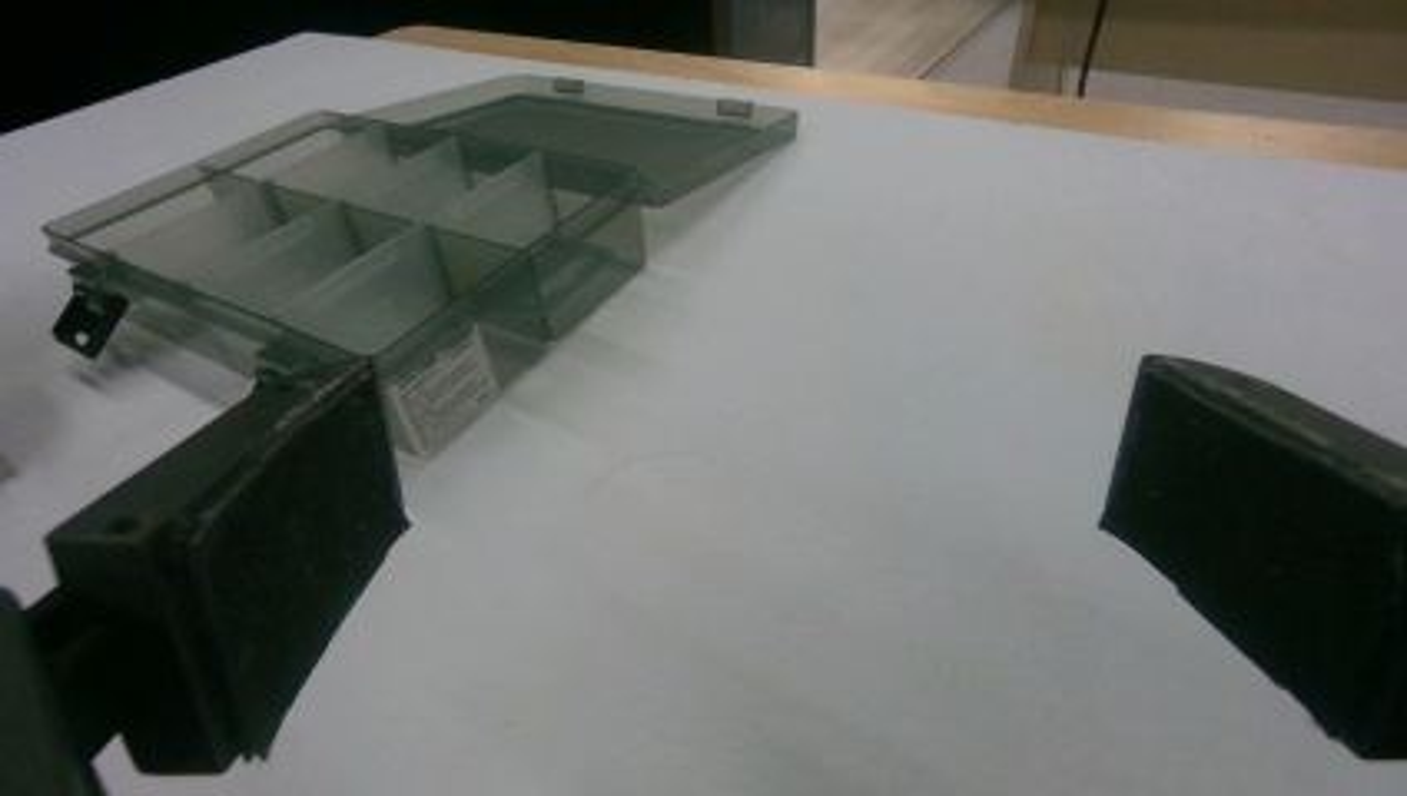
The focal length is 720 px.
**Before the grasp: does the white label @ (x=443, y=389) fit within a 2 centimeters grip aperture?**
No

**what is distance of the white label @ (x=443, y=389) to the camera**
22.0 centimeters

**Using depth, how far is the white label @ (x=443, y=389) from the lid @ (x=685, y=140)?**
22.7 centimeters

